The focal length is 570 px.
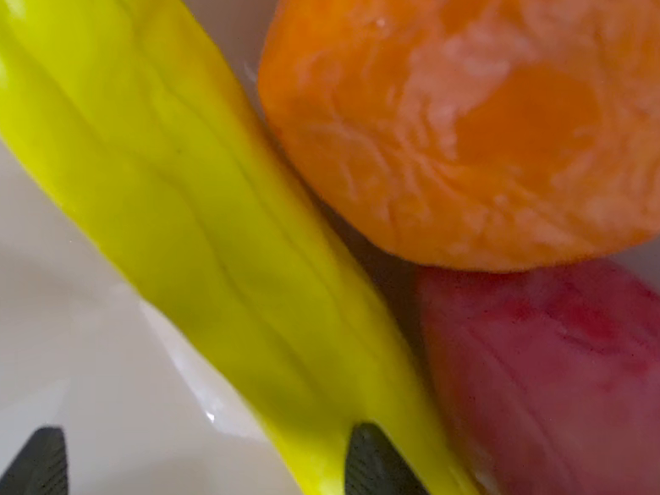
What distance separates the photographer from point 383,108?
0.073m

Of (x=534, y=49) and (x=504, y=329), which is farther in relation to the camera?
(x=504, y=329)

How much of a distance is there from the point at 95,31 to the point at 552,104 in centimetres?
5.3

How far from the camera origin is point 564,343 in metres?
0.096

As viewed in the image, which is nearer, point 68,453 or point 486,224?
point 486,224

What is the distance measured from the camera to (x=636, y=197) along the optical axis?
79mm

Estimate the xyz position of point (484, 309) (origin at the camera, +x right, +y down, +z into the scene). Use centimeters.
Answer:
(2.2, 0.8, 9.9)

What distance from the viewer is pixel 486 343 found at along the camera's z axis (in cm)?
9.8

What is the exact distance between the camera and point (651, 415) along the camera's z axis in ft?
0.303

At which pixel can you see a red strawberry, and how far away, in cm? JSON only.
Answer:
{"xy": [640, 454], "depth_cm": 8.9}

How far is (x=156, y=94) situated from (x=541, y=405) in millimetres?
67

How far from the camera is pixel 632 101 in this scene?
7.3 cm

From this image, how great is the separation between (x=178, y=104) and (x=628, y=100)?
2.04 inches

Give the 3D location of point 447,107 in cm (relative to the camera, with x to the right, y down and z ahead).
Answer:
(1.3, -1.6, 7.2)

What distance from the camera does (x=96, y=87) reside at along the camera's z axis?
6.2 cm

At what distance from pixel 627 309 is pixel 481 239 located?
0.031 meters

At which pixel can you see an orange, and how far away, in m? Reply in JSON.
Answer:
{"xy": [500, 40], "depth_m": 0.068}

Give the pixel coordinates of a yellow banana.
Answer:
(111, 137)

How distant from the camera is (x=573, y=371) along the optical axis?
0.311 ft
